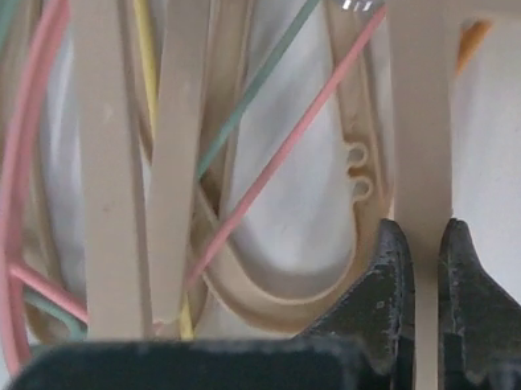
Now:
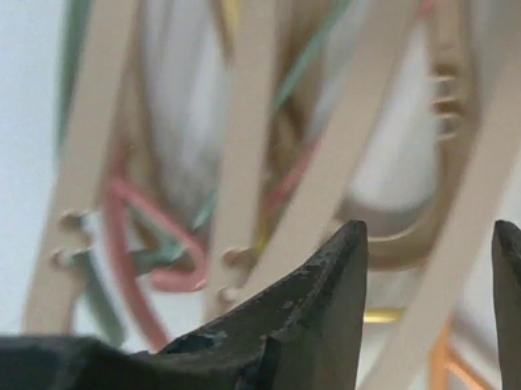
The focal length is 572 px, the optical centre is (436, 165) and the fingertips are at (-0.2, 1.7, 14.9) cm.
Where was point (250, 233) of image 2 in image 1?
[176, 304]
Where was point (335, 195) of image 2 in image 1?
[262, 259]
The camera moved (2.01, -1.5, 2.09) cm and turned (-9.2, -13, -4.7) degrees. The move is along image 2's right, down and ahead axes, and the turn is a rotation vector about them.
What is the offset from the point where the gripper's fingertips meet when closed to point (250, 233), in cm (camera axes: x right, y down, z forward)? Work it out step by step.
Same point in image 1: (176, 304)
Lens distortion: small
With the camera's turn undone = (176, 304) rotated by (9.2, 13, 4.7) degrees = (318, 188)
Shift in x = 318 - 250 = 68 px
Pixels from centre = 318 - 436 = -118 px
Depth = (focal length · move right - pixels from centre · move ahead) / shift = (572 · 2.01 - (-118) · 2.09) / 68 = (1149.72 - (-246.62)) / 68 = 1396.34 / 68 = 20.5 cm
Right of the camera = (x - centre x) · depth / focal length = (250 - 436) · 20.5 / 572 = -6.7 cm
Down from the camera = (y - centre y) · depth / focal length = (233 - 165) · 20.5 / 572 = 2.4 cm
Offset = (right, down, depth) - fingertips = (-6.7, 2.4, 20.5) - (-0.2, 1.7, 14.9) = (-6.5, 0.7, 5.6) cm
Is that point where the fingertips would close? no
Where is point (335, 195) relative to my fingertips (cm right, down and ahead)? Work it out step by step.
Same point in image 1: (262, 259)
Lens distortion: small
With the camera's turn undone = (262, 259) rotated by (9.2, 13, 4.7) degrees = (395, 156)
Shift in x = 395 - 335 = 60 px
Pixels from centre = 395 - 436 = -41 px
Depth = (focal length · move right - pixels from centre · move ahead) / shift = (572 · 2.01 - (-41) · 2.09) / 60 = (1149.72 - (-85.69)) / 60 = 1235.41 / 60 = 20.6 cm
Right of the camera = (x - centre x) · depth / focal length = (335 - 436) · 20.6 / 572 = -3.6 cm
Down from the camera = (y - centre y) · depth / focal length = (195 - 165) · 20.6 / 572 = 1.1 cm
Offset = (right, down, depth) - fingertips = (-3.6, 1.1, 20.6) - (-0.2, 1.7, 14.9) = (-3.4, -0.6, 5.7) cm
Is that point where the fingertips would close? no
